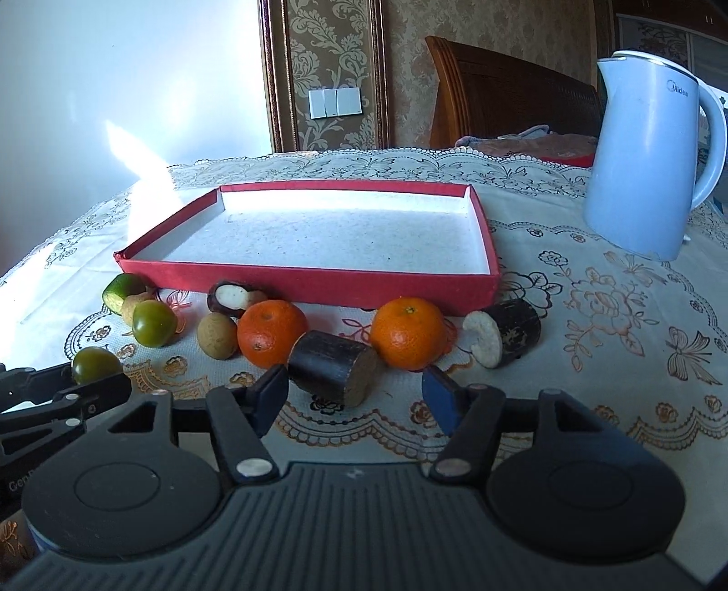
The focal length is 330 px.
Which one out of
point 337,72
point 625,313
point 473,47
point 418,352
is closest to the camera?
point 418,352

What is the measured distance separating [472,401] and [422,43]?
1344mm

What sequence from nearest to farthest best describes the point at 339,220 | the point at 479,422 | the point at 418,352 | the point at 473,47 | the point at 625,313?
the point at 479,422
the point at 418,352
the point at 625,313
the point at 339,220
the point at 473,47

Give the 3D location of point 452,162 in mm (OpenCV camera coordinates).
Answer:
(176, -223, 559)

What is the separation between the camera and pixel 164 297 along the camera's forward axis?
0.862 feet

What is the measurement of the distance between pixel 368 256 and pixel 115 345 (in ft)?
0.732

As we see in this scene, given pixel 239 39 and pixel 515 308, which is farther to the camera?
pixel 239 39

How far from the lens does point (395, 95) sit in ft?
3.491

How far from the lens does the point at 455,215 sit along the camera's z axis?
355 mm

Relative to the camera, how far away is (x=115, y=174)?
754 mm

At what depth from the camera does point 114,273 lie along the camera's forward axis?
0.303m

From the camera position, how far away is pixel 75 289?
0.922ft

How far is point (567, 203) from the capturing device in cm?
39.7

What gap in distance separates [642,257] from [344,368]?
358mm

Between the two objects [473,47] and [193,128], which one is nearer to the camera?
[193,128]

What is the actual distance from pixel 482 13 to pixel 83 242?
1666mm

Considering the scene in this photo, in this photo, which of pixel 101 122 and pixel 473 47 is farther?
pixel 473 47

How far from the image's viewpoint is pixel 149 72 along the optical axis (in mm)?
665

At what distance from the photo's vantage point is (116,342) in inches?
8.52

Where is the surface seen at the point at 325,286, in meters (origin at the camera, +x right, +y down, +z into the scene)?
(-0.018, -0.001, 0.225)

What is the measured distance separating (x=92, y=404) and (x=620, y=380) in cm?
29.8

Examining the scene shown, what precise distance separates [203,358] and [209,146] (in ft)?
2.813

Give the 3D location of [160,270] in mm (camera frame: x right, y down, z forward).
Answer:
(-159, -14, 248)
